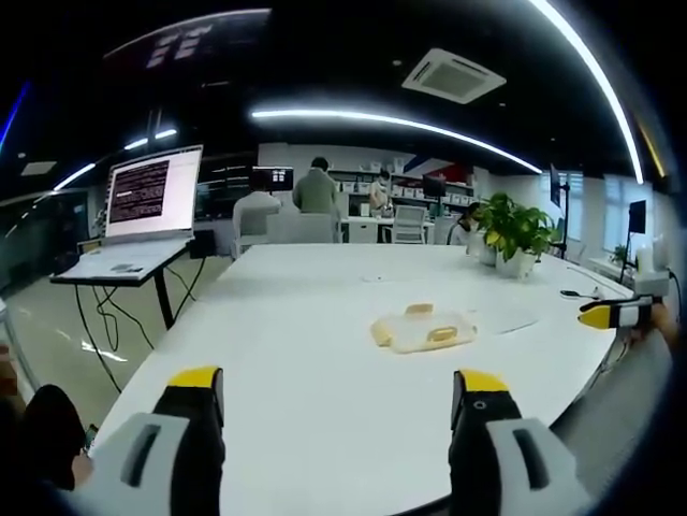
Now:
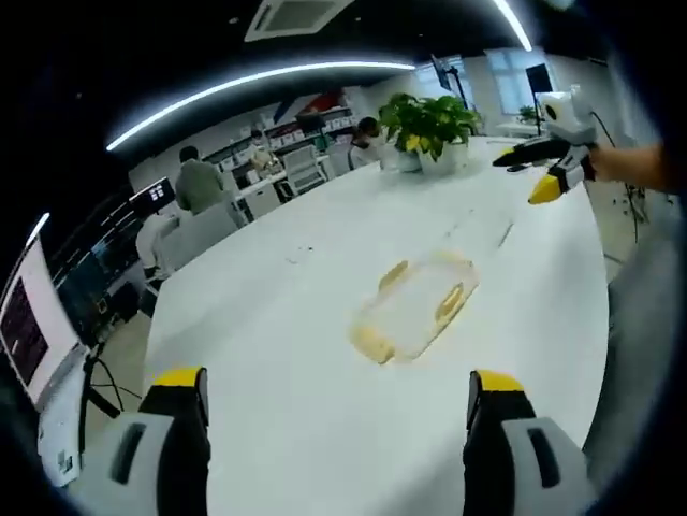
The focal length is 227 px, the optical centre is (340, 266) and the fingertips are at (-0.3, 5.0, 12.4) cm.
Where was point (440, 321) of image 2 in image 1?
[430, 343]
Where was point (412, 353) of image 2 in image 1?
[402, 349]
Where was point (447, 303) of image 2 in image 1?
[438, 333]
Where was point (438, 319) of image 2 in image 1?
[429, 340]
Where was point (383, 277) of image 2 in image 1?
[410, 306]
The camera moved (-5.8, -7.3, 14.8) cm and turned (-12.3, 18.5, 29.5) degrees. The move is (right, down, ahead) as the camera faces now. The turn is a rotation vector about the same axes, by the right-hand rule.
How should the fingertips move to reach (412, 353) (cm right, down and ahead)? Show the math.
In image 1: (402, 349)
Lens distortion: small
With the camera's turn undone = (402, 349) rotated by (12.3, -18.5, -29.5) degrees = (347, 276)
Shift in y = 276 - 353 = -77 px
Pixels from centre = 276 - 266 = 10 px
Depth = (focal length · move down - pixels from centre · move ahead) / shift = (227 · (-7.3) - 10 · 14.8) / (-77) = (-1657.1 - 148) / (-77) = -1805.1 / (-77) = 23.4 cm
Right of the camera ≈ 8.2 cm
Down from the camera ≈ 9.8 cm
From the fingertips = (right, down, depth) - fingertips = (8.2, 9.8, 23.4) - (-0.3, 5.0, 12.4) = (8.5, 4.8, 11.0) cm
Would the fingertips close on that exact spot? no
